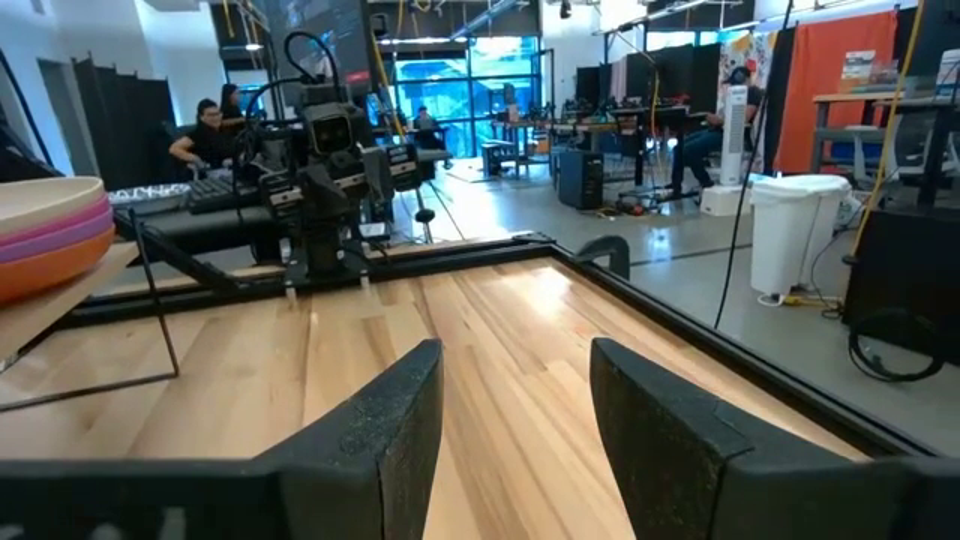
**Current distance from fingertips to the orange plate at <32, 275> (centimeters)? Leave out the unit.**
34.8

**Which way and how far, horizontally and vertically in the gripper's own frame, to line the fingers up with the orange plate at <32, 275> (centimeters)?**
left by 29.0, down by 5.1

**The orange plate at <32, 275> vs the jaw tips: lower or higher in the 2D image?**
higher

